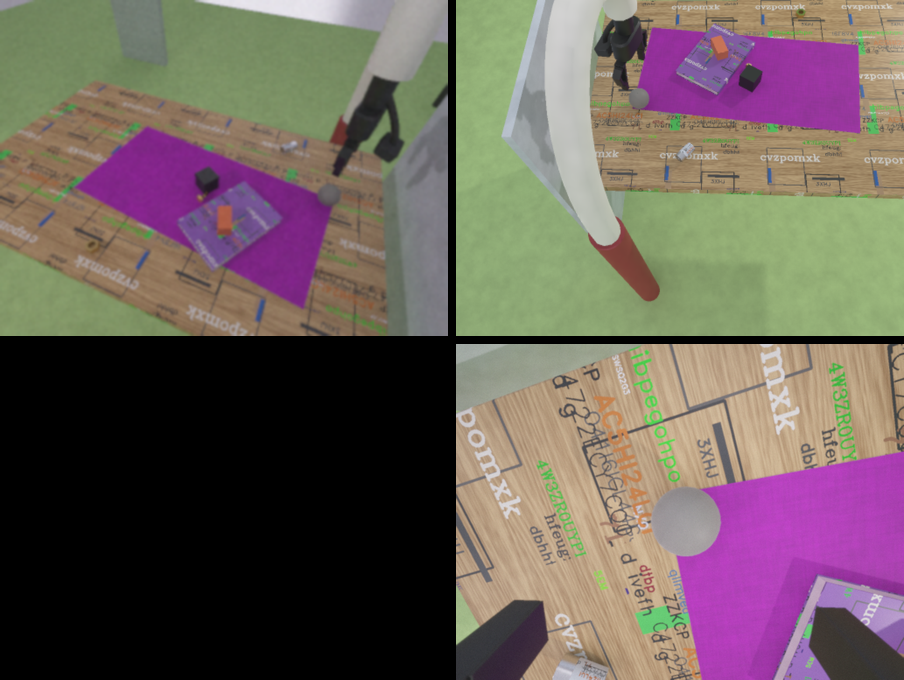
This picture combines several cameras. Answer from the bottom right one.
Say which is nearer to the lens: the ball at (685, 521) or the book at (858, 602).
The ball.
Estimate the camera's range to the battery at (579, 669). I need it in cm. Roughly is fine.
24 cm.
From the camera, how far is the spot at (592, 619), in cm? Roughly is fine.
25 cm.
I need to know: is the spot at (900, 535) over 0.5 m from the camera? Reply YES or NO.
NO.
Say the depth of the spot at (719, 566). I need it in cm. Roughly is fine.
23 cm.
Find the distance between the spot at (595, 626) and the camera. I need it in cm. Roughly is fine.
25 cm.
